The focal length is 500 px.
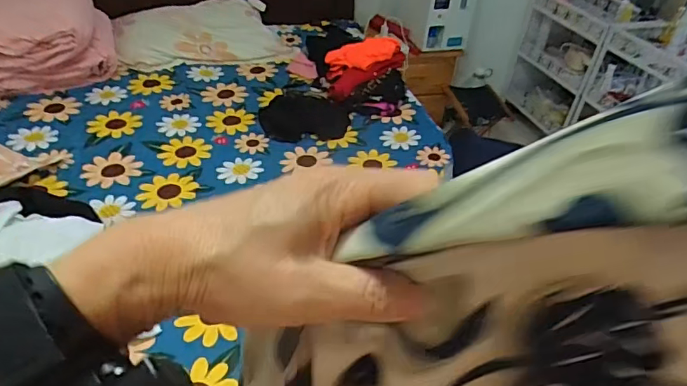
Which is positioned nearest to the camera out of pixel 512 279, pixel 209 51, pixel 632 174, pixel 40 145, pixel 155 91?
pixel 632 174

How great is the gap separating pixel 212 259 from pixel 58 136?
163.7 centimetres

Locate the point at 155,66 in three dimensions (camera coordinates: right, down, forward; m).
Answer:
(-0.754, -0.505, 1.992)

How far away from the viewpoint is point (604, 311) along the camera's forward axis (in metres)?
0.20

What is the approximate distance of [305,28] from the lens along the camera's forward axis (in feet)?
8.16

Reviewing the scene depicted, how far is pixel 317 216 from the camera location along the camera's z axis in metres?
0.20

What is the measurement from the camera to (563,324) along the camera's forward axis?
0.21 metres

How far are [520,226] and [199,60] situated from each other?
208.1 cm

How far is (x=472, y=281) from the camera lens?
0.698ft

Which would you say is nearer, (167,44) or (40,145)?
(40,145)

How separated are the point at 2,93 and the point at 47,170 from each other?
0.51m

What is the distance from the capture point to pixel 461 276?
0.697 ft

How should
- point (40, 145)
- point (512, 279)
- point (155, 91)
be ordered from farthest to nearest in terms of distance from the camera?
1. point (155, 91)
2. point (40, 145)
3. point (512, 279)

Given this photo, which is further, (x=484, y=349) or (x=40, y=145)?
(x=40, y=145)

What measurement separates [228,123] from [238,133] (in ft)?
0.27

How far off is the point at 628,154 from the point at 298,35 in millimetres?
2362

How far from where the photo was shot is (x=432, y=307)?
0.22 m

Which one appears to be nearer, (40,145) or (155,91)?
(40,145)

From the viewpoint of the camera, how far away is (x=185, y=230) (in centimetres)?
19.5

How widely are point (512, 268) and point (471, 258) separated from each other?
0.66 inches

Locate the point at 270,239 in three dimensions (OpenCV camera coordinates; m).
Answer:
(-0.029, 0.018, 0.194)

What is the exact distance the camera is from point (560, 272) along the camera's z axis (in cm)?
20.0

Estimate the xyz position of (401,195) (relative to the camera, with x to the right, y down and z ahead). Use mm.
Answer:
(24, 1, 205)
